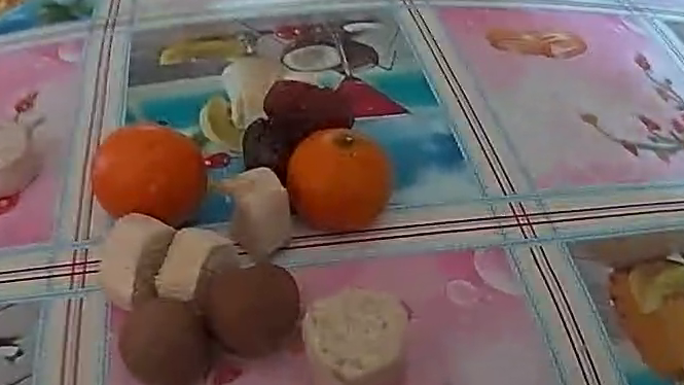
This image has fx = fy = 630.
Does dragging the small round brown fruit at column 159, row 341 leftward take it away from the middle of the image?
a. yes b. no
a

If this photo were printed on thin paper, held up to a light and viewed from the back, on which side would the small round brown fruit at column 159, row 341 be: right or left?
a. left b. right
b

